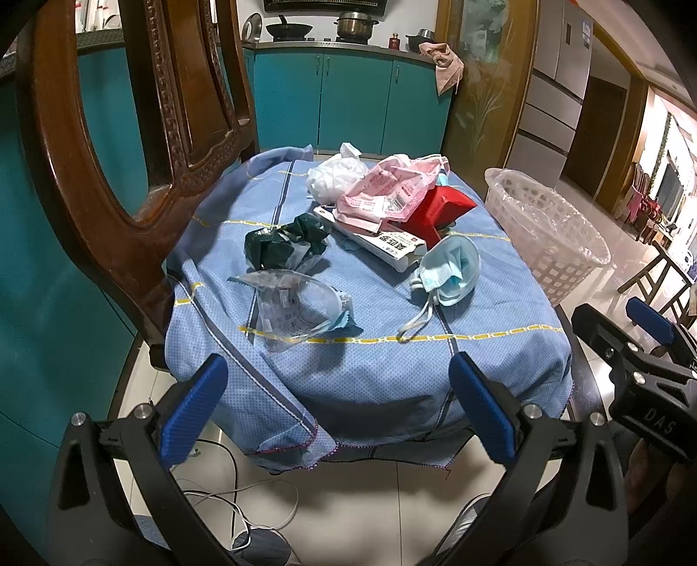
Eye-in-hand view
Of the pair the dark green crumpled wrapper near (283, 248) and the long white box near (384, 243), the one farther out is the long white box.
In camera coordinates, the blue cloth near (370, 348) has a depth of 8.0 inches.
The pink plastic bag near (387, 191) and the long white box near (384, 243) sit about 2.6 inches from each other.
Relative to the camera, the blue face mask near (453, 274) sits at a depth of 8.5 inches.
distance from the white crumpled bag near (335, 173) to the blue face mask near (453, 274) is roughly 7.1 inches
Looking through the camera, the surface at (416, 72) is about 48.1 inches away.
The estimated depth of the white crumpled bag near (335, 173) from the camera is 11.8 inches.
